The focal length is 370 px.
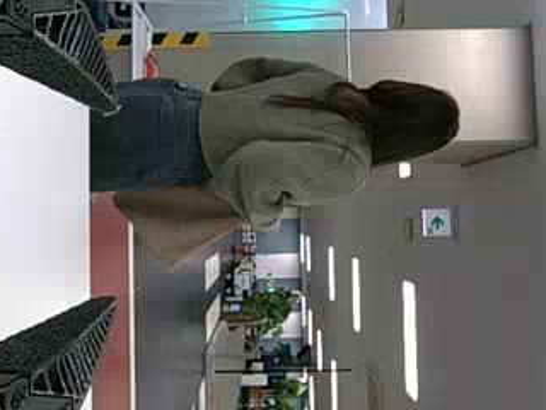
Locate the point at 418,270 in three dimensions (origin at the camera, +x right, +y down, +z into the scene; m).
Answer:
(1.515, 0.684, 3.879)

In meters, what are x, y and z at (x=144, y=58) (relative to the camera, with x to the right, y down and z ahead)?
(-0.676, -0.766, 1.910)

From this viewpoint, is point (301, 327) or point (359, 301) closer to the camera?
point (359, 301)

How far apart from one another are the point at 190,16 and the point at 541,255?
8.138 feet

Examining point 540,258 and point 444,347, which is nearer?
point 540,258

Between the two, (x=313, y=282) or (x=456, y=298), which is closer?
(x=456, y=298)

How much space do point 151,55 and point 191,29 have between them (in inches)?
15.50

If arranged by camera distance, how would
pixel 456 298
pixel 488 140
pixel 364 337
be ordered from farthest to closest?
pixel 364 337 → pixel 456 298 → pixel 488 140

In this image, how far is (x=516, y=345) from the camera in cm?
239.8

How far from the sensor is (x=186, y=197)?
98.9 cm

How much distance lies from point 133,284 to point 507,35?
3228 mm

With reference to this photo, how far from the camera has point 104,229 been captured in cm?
263.7

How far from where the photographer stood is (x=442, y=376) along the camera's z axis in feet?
11.157

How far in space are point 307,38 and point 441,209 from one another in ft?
5.899

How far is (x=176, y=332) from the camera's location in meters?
4.568

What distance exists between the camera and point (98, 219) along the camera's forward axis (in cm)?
252.2

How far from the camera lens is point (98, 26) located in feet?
7.087

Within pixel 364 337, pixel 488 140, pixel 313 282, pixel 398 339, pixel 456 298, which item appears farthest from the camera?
pixel 313 282

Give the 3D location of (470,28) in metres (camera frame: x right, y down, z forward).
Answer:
(1.486, -1.334, 2.800)

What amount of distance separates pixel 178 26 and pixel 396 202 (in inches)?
129.21

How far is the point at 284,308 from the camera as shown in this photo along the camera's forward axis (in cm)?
875.3

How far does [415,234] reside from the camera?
12.982ft

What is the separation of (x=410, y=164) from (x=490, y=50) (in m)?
1.931
